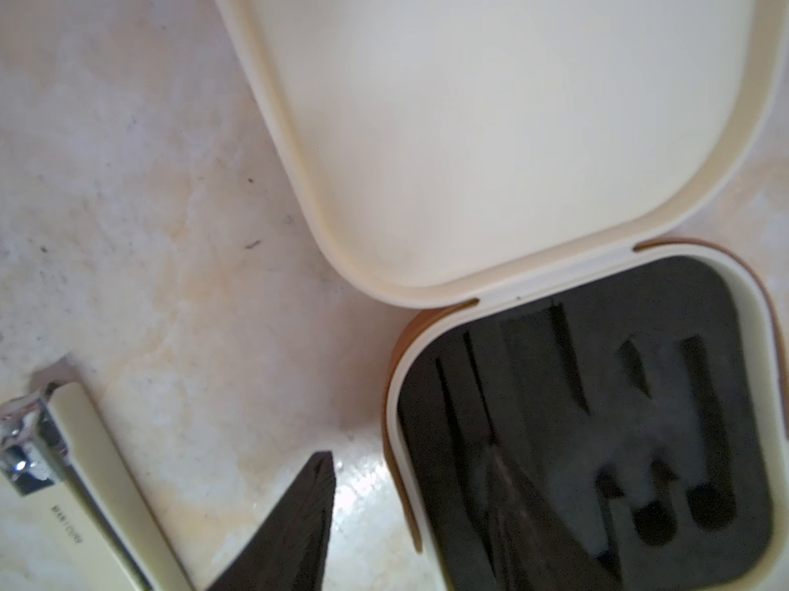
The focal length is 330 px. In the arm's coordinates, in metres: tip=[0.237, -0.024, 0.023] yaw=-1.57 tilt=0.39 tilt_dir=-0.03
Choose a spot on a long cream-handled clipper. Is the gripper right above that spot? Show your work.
Long cream-handled clipper: pixel (84, 486)
Spot straight below the gripper: (405, 468)
Gap right in the picture: about -0.098 m
Gap up in the picture: about -0.006 m
Picture right, in the arm's axes = (cos(yaw), sin(yaw)) = (cos(-1.57), sin(-1.57)) = (0.001, -1.000)
Picture up, in the arm's axes = (-sin(yaw), cos(yaw)) = (1.000, 0.001)
Move = gap right * picture right + gap up * picture up = -0.098 * (0.001, -1.000) + (-0.006) * (1.000, 0.001) = (-0.006, 0.098) m
Goal = tip + move = (0.237, -0.024) + (-0.006, 0.098) = (0.231, 0.074) m
Length of the move = sqrt((-0.006)^2 + 0.098^2) = 0.098 m
Lined up (within 0.02 m)? 0.098 >= 0.02, so no
